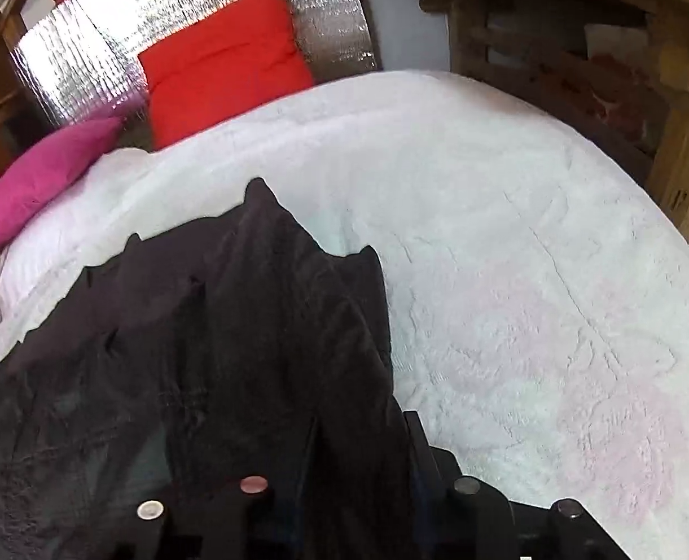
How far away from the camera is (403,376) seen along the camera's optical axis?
0.600 feet

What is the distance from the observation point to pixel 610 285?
18.6 cm

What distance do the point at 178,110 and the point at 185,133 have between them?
7.6 centimetres

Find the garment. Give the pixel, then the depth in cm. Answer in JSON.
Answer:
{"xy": [208, 353], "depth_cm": 16.0}

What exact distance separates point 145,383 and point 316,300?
0.10 meters

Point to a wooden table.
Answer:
(688, 97)

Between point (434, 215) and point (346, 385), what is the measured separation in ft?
0.57

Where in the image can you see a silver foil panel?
(192,13)

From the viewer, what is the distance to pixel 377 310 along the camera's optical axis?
17.0 cm

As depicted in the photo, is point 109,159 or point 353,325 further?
point 109,159

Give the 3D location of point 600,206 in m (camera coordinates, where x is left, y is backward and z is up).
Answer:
(-0.214, -0.232, 0.070)

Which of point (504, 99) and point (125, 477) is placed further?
point (504, 99)

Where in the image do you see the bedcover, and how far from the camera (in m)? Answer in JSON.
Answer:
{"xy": [546, 296], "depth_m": 0.195}

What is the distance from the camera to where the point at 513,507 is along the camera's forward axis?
0.208ft

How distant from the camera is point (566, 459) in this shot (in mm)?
131

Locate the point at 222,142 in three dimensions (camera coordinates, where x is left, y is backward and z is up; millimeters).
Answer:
(190, -494, 220)

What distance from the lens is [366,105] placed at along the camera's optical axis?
1.437 ft

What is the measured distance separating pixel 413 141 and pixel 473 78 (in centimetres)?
67.3

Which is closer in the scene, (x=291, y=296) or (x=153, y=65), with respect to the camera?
(x=291, y=296)

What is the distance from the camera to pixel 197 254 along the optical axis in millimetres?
225

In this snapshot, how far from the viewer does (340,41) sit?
2.511ft
